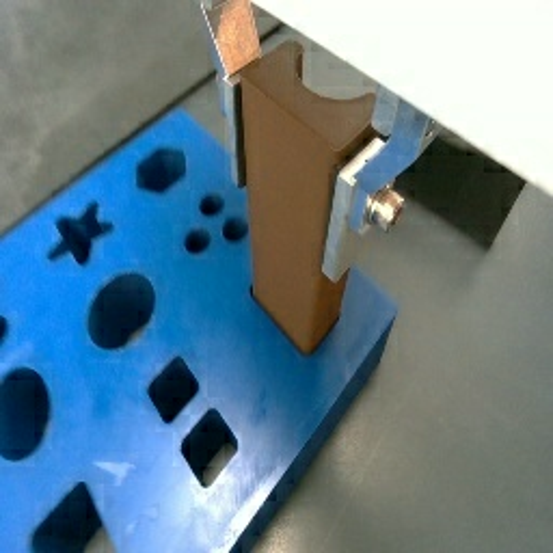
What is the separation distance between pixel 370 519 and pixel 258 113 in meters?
0.181

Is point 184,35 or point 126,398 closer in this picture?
point 126,398

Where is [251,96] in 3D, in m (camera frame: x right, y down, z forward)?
(-0.007, -0.052, 0.127)

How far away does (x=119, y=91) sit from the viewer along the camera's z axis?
13.87 inches

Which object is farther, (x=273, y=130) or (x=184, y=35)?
(x=184, y=35)

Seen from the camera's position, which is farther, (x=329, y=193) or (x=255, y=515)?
(x=255, y=515)

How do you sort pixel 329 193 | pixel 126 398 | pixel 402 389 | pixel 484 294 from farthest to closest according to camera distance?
pixel 484 294
pixel 402 389
pixel 126 398
pixel 329 193

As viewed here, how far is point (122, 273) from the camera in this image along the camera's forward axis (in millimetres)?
227

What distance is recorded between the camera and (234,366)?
0.193m

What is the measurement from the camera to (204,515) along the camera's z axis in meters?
0.160

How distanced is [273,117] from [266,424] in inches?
4.52

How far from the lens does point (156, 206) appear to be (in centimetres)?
25.2

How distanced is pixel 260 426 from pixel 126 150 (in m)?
0.210

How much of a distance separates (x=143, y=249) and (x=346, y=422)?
16.4 centimetres

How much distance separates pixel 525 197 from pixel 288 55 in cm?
27.6

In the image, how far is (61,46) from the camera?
32.5 cm

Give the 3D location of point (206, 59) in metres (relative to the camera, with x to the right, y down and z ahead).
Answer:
(-0.075, -0.195, 0.398)

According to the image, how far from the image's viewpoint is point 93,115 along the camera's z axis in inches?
13.41

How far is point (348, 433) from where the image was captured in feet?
0.726

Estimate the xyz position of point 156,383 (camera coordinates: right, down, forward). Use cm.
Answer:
(-6.6, 4.6, 19.6)

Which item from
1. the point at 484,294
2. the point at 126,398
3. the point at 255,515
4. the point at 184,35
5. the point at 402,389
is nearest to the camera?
the point at 255,515

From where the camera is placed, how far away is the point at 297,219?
0.145 m

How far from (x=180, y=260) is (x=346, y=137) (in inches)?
5.76
